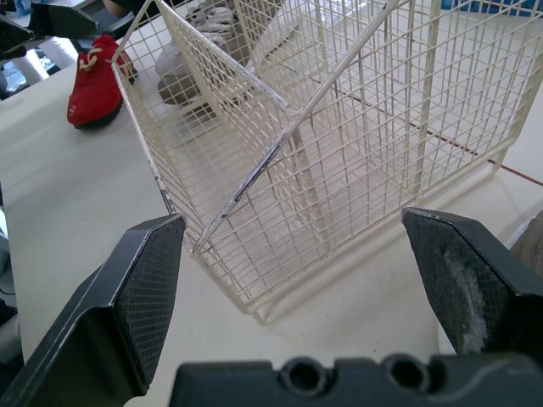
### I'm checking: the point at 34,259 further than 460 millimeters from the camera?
No

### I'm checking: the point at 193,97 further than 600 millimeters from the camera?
No

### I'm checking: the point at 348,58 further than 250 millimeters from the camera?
No

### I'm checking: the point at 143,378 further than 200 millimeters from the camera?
No

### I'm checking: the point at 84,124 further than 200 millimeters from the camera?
Yes

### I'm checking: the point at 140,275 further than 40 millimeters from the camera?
Yes

